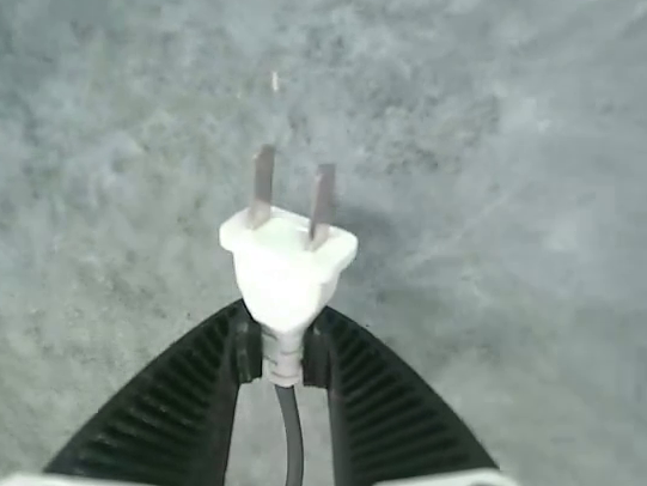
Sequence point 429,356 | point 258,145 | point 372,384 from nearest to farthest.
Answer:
point 372,384 → point 258,145 → point 429,356

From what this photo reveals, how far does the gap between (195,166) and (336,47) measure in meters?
0.045

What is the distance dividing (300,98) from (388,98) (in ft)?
0.063

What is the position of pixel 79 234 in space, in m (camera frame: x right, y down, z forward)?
(-0.066, -0.002, 0.147)

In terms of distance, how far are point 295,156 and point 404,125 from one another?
26mm

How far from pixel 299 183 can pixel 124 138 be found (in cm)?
4.4

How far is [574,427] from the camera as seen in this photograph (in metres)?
0.155

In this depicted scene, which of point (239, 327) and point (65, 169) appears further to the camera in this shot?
point (65, 169)

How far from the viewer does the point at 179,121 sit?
12.6 cm

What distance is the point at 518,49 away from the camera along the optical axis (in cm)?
10.6

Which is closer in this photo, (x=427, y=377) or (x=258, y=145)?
(x=258, y=145)

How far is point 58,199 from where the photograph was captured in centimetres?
14.2

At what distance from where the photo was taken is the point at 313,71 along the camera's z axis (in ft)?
0.376

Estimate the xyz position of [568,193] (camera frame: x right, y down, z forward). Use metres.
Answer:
(0.054, -0.011, 0.120)

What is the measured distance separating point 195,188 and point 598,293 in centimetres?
10.2

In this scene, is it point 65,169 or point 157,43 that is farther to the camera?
point 65,169

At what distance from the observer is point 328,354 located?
0.114m

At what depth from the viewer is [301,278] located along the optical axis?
0.108 metres

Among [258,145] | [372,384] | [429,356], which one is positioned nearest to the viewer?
[372,384]

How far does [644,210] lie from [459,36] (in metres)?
0.057

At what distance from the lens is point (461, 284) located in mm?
136

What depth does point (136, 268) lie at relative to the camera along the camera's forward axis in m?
0.150

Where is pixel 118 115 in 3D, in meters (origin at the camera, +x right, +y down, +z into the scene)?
(-0.048, -0.030, 0.127)
